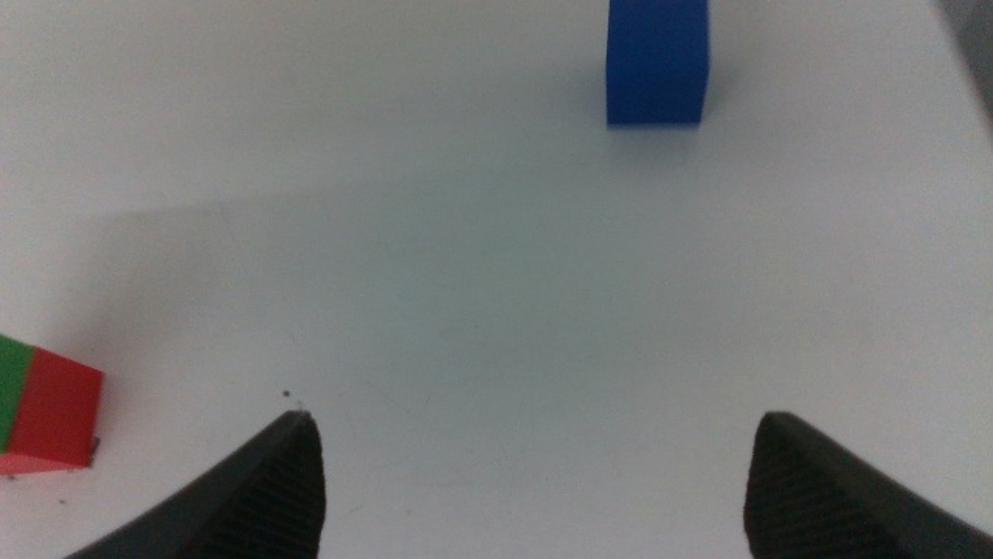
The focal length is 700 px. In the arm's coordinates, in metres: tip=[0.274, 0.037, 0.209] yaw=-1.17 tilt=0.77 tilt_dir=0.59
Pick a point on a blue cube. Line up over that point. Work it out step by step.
Blue cube: at (657, 58)
Where the gripper would land: (594, 534)
Error right in the image ≈ 0.042 m
Error up in the image ≈ 0.217 m
Image right, in the arm's axes = (cos(yaw), sin(yaw)) = (cos(-1.17), sin(-1.17)) = (0.390, -0.921)
Image up, in the arm's axes = (-sin(yaw), cos(yaw)) = (0.921, 0.390)
Move = error right × image right + error up × image up = 0.042 × (0.390, -0.921) + 0.217 × (0.921, 0.390) = (0.216, 0.046) m
New position = tip + move = (0.274, 0.037) + (0.216, 0.046) = (0.490, 0.083) m
Length of the move = √(0.216² + 0.046²) = 0.221 m
Already lined up (within 0.02 m)? 0.221 ≥ 0.02, so no
